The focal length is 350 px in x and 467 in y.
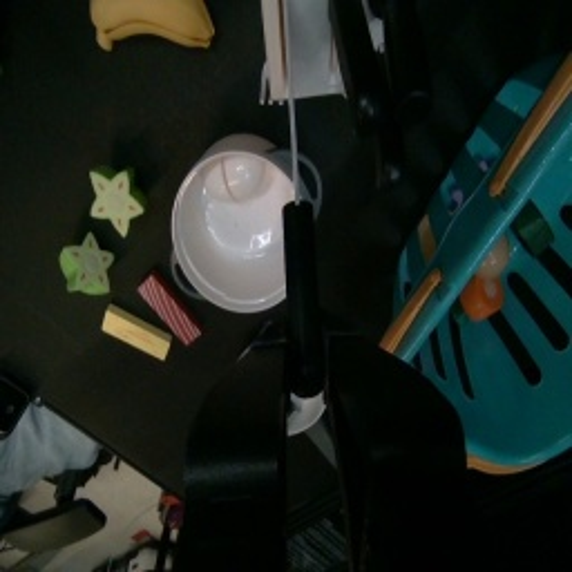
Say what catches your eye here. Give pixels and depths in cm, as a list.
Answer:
- white bowl (229, 224): 34.3 cm

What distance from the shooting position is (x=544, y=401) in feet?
1.027

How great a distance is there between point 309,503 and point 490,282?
37.9 cm

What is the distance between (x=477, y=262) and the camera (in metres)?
0.208

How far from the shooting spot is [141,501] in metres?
1.775

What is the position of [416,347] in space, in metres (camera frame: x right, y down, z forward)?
(0.090, 0.031, 0.242)

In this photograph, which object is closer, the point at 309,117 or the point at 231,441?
the point at 231,441

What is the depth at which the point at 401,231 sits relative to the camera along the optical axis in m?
0.349

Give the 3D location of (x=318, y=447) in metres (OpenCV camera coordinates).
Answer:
(0.047, 0.173, 0.503)

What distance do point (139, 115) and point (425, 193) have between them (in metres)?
0.264

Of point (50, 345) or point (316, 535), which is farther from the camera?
point (316, 535)

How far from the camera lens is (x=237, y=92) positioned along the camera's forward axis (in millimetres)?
292

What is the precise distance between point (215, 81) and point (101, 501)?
1.994 m

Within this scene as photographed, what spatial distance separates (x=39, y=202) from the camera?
34.1 centimetres

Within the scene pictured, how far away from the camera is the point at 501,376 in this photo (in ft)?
1.123

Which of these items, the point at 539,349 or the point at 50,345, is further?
the point at 50,345

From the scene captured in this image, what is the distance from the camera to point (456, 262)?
0.218 m

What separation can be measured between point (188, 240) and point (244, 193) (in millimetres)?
58
